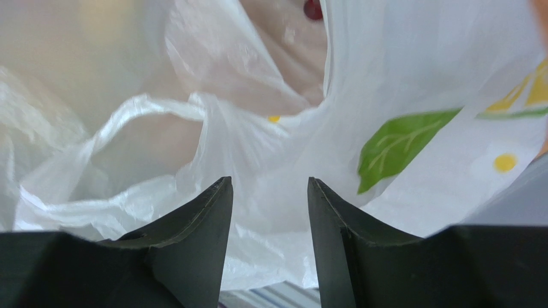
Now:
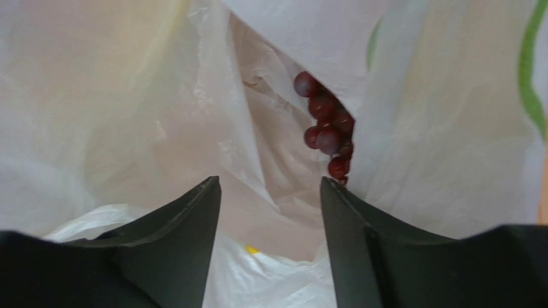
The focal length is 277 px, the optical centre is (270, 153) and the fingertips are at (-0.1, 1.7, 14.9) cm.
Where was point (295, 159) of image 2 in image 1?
[306, 47]
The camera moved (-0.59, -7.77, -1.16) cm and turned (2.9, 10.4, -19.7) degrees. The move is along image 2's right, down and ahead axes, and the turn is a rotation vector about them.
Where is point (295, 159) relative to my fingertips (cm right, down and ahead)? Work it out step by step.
In image 1: (306, 47)
Lens distortion: small
Corrected for the turn = (306, 47) rotated by (-2.9, -10.4, 19.7) degrees = (286, 73)
Disparity in y = 73 − 159 = -86 px
Pixels from centre = 73 − 153 = -80 px
Depth = (focal length × move down − pixels from centre × move ahead) / disparity = (277 × (-7.77) − (-80) × (-1.16)) / (-86) = (-2152.29 − 92.8) / (-86) = -2245.09 / (-86) = 26.1 cm
Right of the camera = (x − centre x) × depth / focal length = (295 − 270) × 26.1 / 277 = 2.4 cm
Down from the camera = (y − centre y) × depth / focal length = (159 − 153) × 26.1 / 277 = 0.6 cm
Offset = (right, down, depth) − fingertips = (2.4, 0.6, 26.1) − (-0.1, 1.7, 14.9) = (2.5, -1.1, 11.2) cm
Would the fingertips close on that exact spot? no
